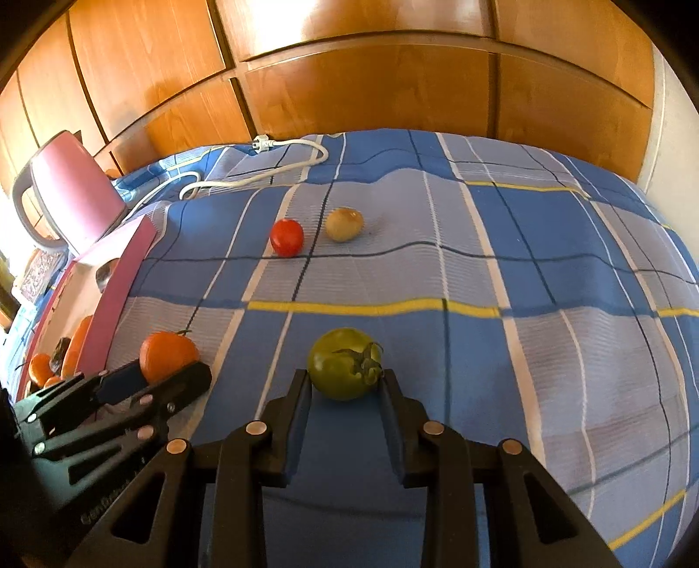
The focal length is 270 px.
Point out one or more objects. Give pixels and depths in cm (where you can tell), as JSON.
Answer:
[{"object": "pink kettle", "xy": [70, 196]}, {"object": "green tomato", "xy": [343, 363], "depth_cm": 10.3}]

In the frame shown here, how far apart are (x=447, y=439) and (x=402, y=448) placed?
0.014 meters

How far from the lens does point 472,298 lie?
0.475ft

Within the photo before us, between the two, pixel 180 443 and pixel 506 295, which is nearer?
pixel 180 443

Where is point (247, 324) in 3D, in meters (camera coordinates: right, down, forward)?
(-0.061, 0.012, 0.163)

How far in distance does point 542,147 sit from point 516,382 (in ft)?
1.378

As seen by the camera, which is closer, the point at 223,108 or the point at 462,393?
the point at 462,393

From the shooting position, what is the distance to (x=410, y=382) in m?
0.122

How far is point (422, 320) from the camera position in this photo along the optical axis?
0.141 metres

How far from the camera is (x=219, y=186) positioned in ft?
0.835

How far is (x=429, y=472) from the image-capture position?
2.45 inches

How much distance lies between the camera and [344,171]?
0.859 ft

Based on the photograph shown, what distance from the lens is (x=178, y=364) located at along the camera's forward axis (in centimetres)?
12.4

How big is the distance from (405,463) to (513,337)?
0.100m

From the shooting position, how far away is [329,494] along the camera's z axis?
94 millimetres

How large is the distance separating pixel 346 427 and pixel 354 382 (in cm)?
2.7

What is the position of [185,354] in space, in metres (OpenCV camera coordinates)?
(-0.088, 0.028, 0.130)

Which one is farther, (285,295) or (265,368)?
(285,295)
